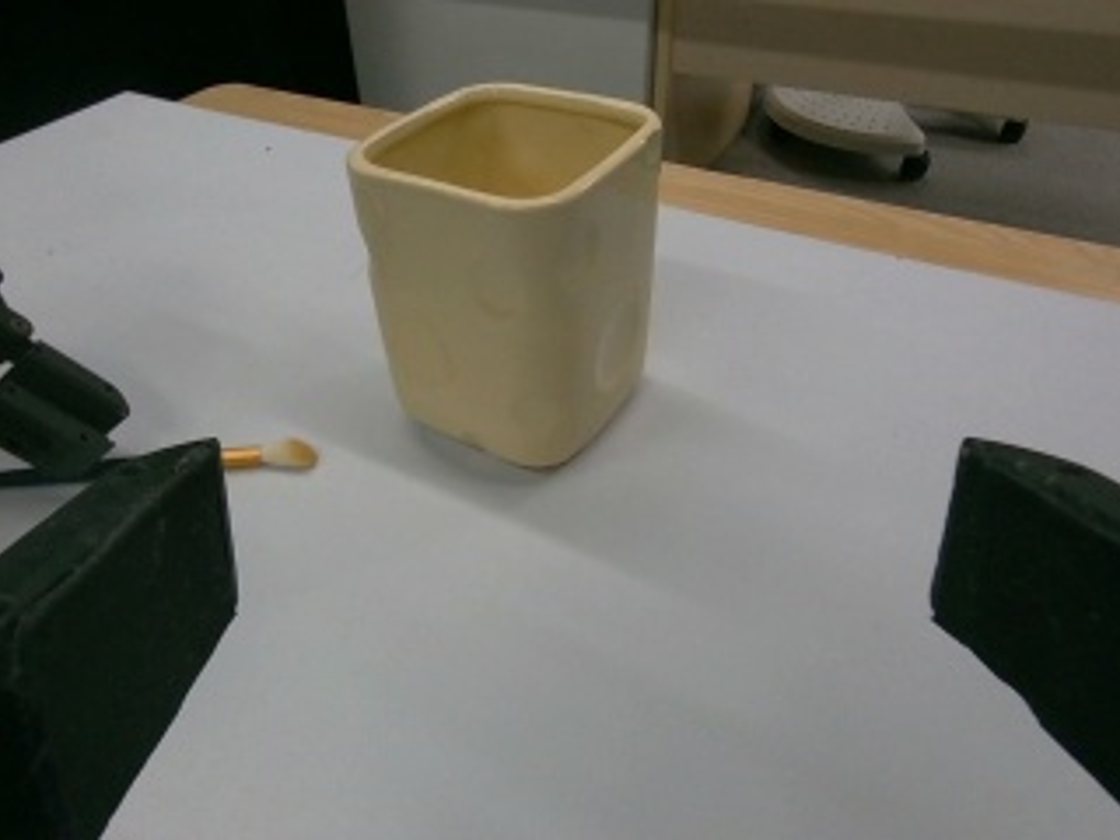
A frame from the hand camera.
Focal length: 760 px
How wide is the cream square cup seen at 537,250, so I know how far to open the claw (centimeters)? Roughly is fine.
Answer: roughly 9 centimeters
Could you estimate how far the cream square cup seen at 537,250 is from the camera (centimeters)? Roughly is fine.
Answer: 21 centimeters, roughly.
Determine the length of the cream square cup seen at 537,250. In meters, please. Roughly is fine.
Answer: Maybe 0.13 meters.
